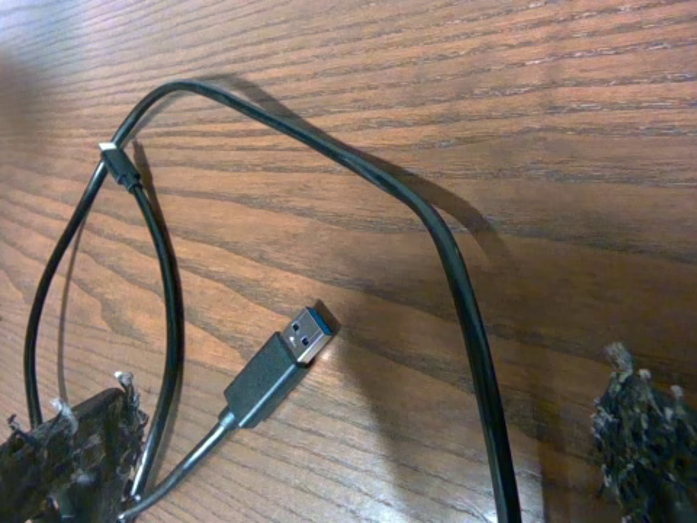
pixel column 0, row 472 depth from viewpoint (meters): 0.061
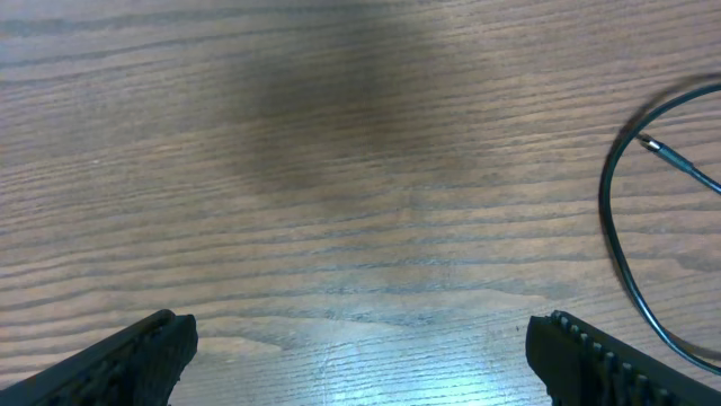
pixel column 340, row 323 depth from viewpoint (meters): 0.220
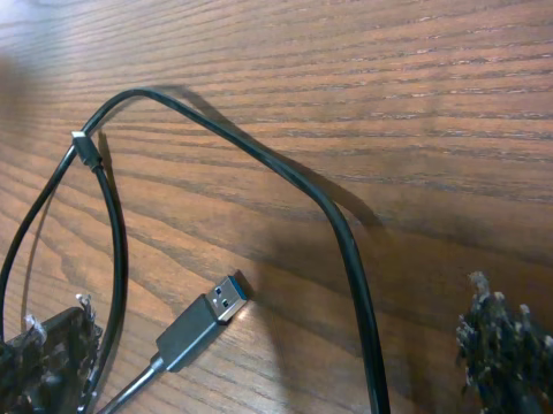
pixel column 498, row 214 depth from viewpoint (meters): 0.104
